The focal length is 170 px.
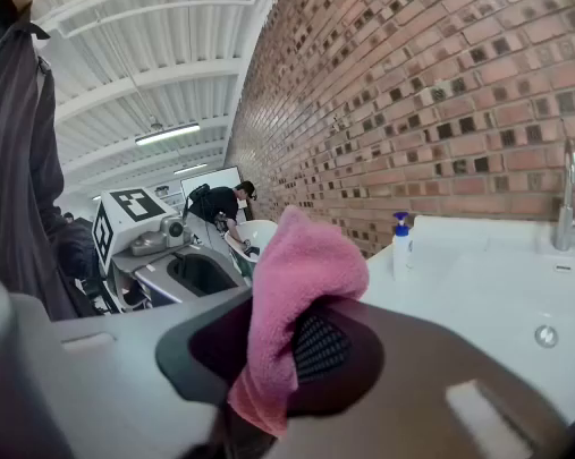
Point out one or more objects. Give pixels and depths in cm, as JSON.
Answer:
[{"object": "cloth", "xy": [290, 308], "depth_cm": 7.5}, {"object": "soap dispenser", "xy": [402, 243], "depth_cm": 37.1}]

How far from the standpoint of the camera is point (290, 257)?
84 millimetres

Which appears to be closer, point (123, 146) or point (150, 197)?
point (150, 197)

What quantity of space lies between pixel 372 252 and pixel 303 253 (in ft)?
3.182

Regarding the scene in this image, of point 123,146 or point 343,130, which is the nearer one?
point 343,130

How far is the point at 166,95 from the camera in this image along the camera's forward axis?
192.3 cm

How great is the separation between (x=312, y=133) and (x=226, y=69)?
6.242 ft

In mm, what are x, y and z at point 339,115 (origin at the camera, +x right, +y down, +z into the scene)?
(282, -580, 754)

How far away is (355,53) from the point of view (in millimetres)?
497

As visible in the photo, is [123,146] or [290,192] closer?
[290,192]

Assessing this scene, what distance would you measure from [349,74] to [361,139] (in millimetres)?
318

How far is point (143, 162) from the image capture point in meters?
3.370

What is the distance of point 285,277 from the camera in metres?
0.079

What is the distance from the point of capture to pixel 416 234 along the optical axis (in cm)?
56.2

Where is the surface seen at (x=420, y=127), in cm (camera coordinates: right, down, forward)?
(47.7, -33.8, 46.2)

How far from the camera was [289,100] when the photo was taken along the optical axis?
1064 millimetres

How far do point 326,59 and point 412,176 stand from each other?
73.1 cm

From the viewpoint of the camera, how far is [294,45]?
748mm
